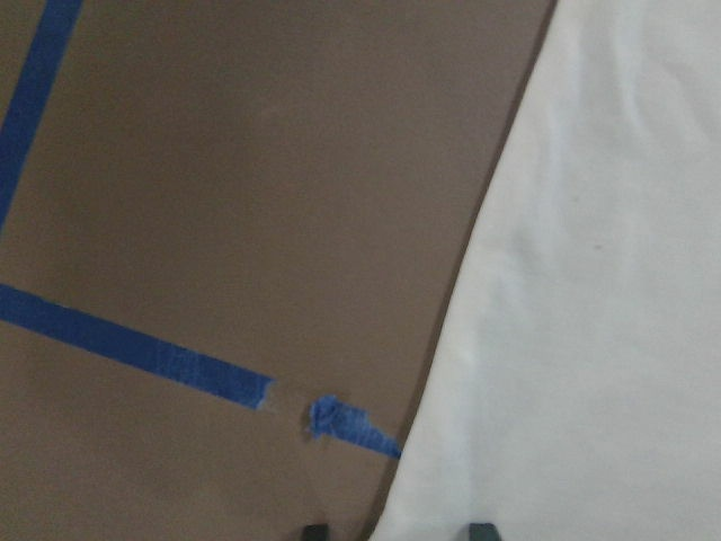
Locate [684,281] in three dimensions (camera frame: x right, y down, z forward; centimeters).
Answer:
(9.3, 0.2, 15.0)

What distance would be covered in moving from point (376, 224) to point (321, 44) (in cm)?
5.5

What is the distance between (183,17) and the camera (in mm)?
152

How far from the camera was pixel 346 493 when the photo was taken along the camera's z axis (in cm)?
15.0

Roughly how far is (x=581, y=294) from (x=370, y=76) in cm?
8.8

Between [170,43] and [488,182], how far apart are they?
10.1cm

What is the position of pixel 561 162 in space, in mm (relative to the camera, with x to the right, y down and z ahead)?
(58, -32, 151)

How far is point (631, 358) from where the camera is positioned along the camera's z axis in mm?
150

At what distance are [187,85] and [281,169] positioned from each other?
0.04 metres

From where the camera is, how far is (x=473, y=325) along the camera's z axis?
150 mm

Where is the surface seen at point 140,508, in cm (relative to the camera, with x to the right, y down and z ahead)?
(-6.4, 6.8, 15.1)

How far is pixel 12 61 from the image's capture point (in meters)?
0.15

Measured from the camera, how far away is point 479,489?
15.0 centimetres

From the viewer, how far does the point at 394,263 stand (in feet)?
0.50

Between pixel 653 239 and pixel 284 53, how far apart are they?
0.12 metres

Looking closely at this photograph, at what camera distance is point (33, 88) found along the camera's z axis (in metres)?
0.15

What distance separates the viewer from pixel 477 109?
0.15 metres

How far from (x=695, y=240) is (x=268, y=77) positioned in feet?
0.43
